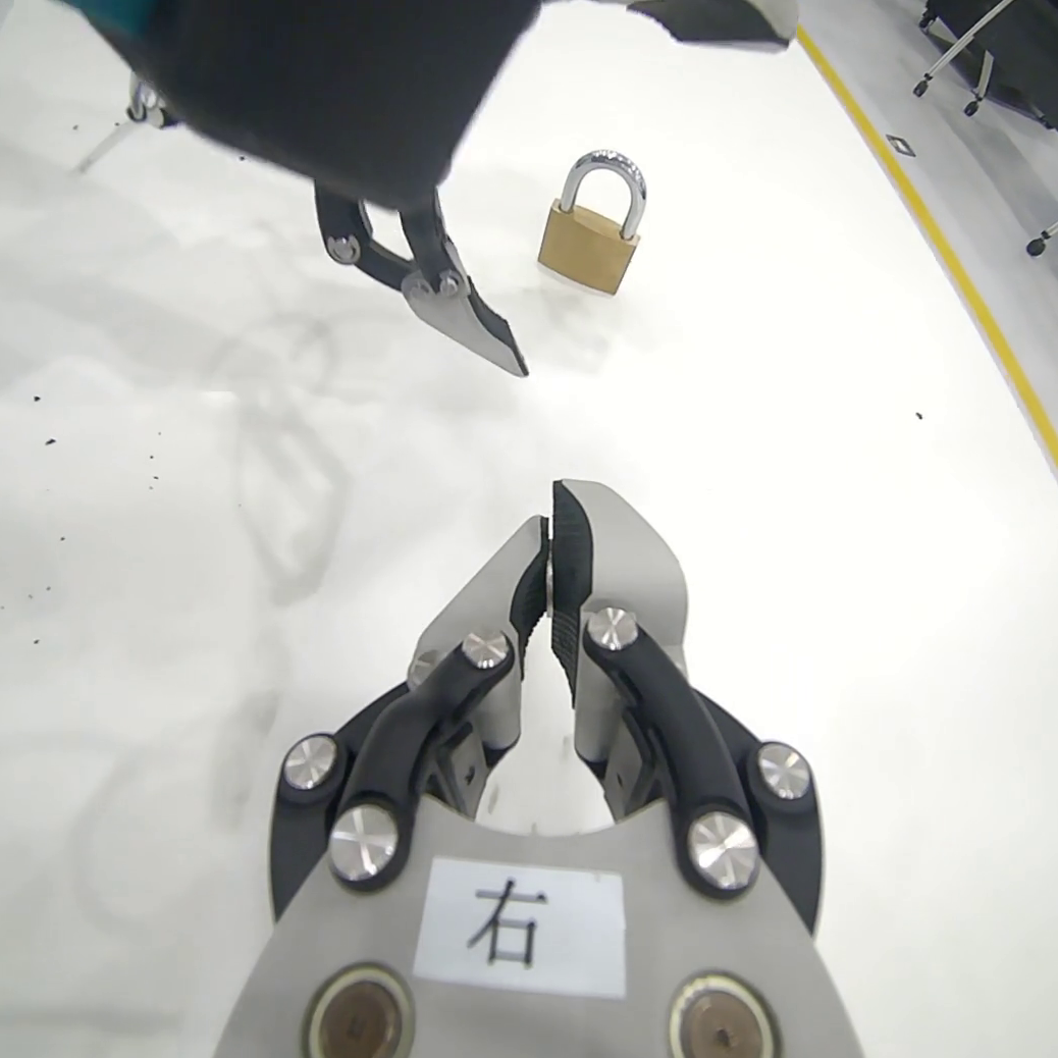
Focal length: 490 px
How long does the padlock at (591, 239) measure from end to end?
0.060 metres
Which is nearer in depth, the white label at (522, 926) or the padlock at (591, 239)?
the white label
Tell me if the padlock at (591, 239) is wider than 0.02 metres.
yes
